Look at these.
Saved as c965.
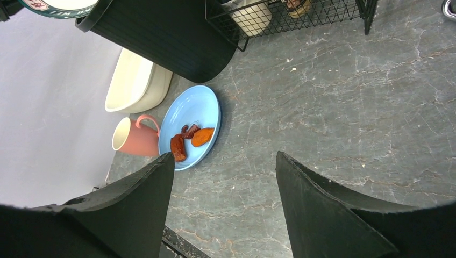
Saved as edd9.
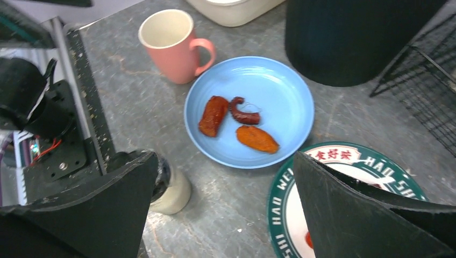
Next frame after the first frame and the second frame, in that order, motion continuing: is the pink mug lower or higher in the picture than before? higher
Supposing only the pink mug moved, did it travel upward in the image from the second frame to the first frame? no
